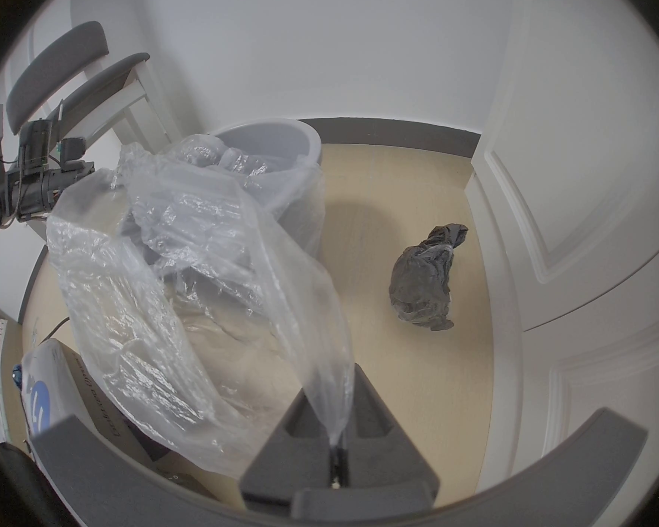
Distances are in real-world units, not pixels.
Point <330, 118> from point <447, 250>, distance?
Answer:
about 59.7 centimetres
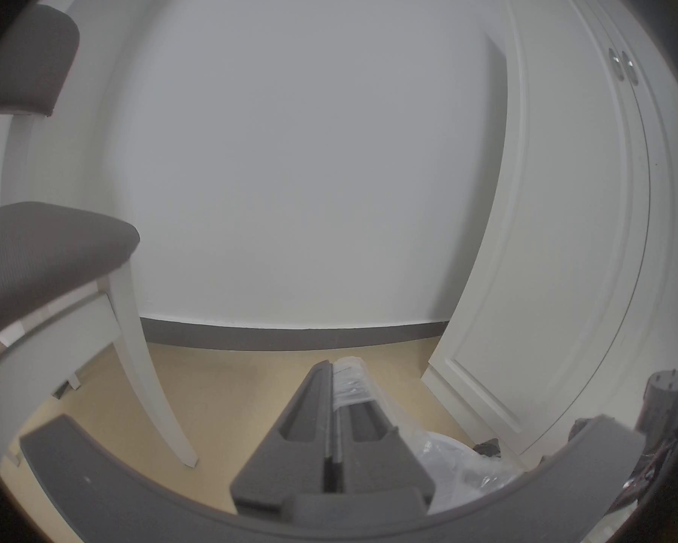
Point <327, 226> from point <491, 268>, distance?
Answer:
about 44.2 centimetres
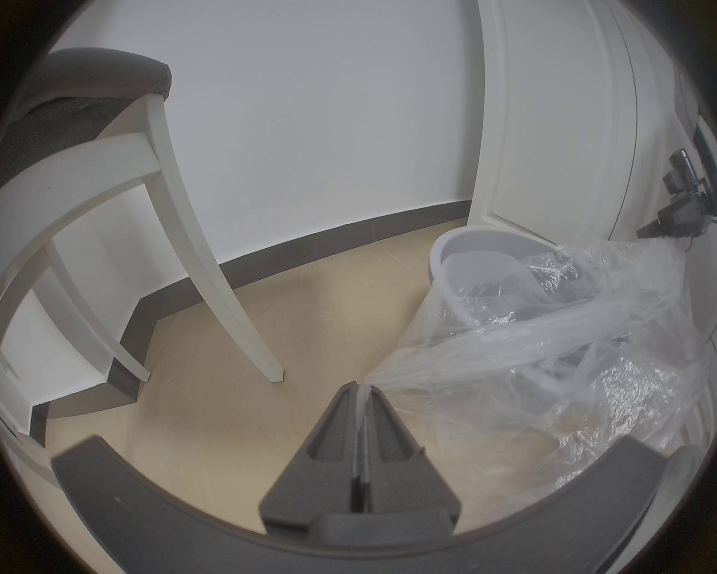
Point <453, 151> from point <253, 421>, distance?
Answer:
about 101.2 centimetres
